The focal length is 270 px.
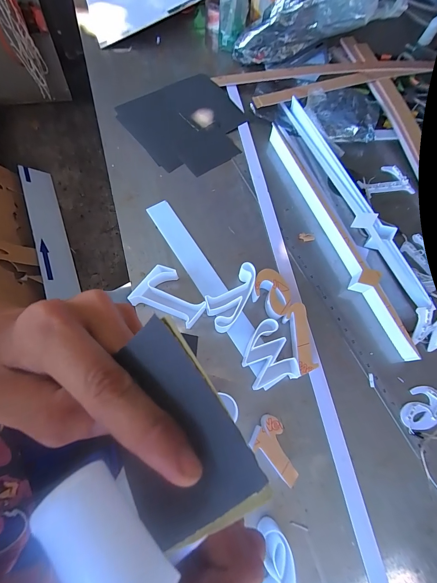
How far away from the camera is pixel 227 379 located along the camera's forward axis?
1.671ft

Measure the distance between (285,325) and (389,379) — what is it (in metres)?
0.226

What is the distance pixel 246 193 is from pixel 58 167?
1.482 meters

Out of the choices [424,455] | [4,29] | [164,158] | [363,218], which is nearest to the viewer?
[424,455]

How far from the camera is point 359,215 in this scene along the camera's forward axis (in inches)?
23.71

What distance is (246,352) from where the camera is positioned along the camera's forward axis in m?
0.516

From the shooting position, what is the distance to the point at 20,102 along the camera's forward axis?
5.906 ft

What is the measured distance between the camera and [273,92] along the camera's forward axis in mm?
737

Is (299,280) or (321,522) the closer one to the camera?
(321,522)

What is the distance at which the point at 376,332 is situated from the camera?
1.821 feet

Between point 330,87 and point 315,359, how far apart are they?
0.739m

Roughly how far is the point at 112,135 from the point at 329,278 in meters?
0.651

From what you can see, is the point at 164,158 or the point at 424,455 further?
the point at 164,158

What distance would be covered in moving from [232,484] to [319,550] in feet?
1.658

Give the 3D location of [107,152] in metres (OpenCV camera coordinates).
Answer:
(-0.273, -0.342, 0.674)

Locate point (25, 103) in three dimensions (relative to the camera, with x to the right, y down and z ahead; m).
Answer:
(-1.274, -1.240, 1.809)

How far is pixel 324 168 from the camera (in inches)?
27.00

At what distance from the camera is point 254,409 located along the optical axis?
1.617 ft

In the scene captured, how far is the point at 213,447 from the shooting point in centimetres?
9.5

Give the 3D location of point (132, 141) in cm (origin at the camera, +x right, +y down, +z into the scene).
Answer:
(-21.7, -37.9, 69.2)

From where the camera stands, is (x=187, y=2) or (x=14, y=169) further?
(x=14, y=169)

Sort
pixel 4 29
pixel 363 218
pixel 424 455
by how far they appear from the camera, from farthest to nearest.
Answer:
1. pixel 4 29
2. pixel 363 218
3. pixel 424 455

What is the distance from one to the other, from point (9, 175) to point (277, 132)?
5.015 feet
